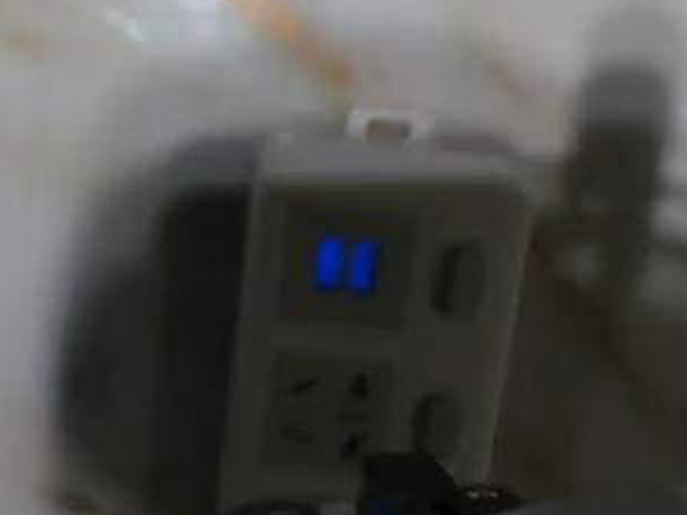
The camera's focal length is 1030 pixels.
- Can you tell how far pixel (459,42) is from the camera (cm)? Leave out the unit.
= 28.6
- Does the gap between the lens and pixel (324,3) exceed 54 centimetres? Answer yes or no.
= no
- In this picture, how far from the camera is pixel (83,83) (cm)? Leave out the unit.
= 27.6
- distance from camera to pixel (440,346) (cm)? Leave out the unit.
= 27.6
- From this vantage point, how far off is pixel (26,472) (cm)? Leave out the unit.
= 30.0
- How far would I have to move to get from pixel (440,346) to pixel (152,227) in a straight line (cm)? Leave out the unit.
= 8.6
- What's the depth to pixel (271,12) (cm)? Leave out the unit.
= 27.8
